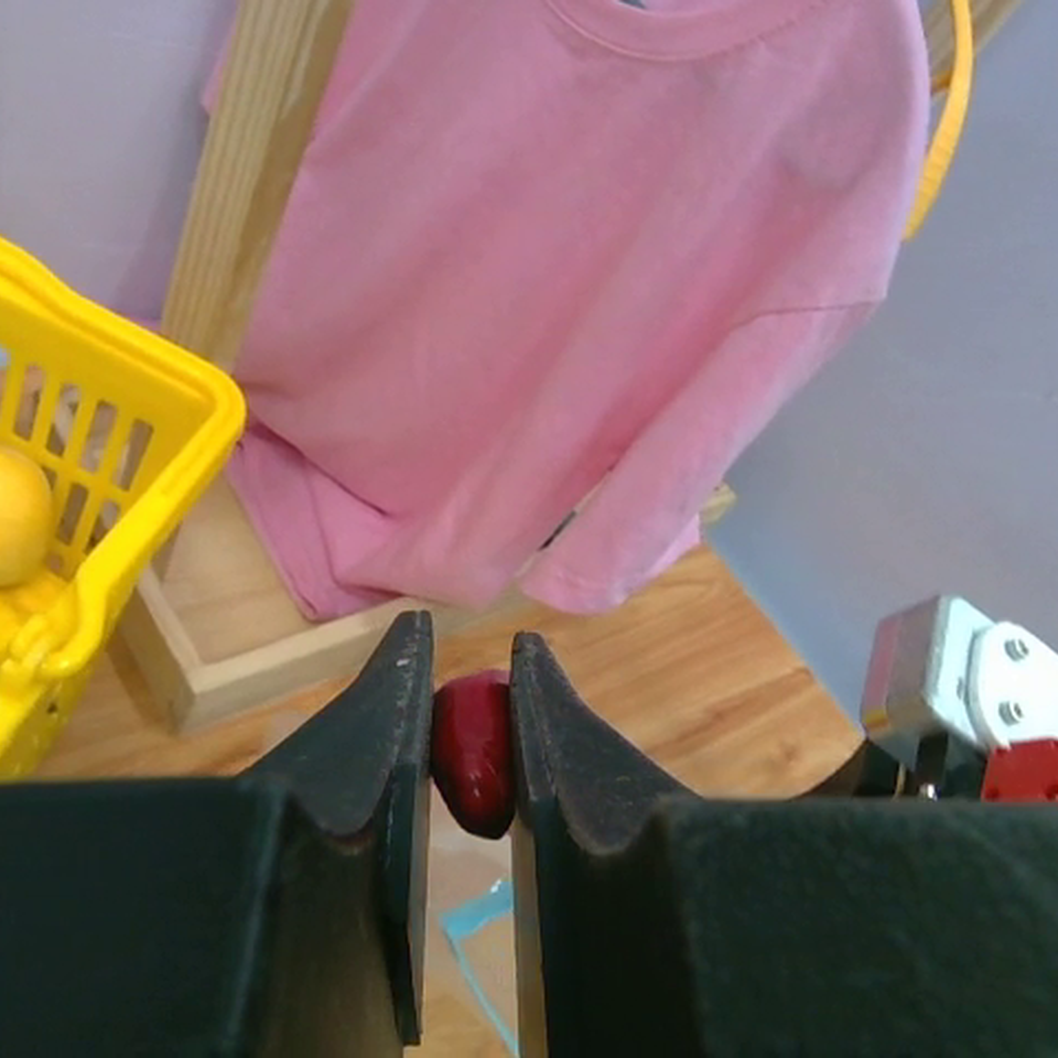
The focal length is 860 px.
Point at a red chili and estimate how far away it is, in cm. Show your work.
Location: (472, 754)
Edge pixels: (467, 678), (475, 835)
Apparent size = √((475 - 467)² + (835 - 678)²) = 157 px
Real size ≈ 2.1 cm
Depth = focal length × real size / apparent size = 860 × 2.1 / 157 = 11.5 cm
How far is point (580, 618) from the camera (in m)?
0.710
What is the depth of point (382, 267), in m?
0.505
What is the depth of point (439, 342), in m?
0.518
